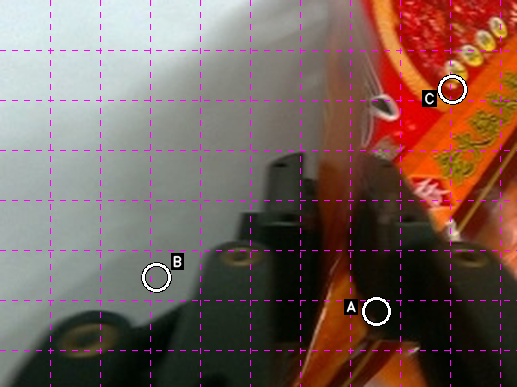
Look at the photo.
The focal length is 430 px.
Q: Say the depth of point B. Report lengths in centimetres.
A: 10.0
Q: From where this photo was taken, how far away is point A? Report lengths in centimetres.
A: 7.5
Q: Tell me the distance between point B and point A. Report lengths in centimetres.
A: 5.1
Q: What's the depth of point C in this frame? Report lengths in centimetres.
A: 11.8
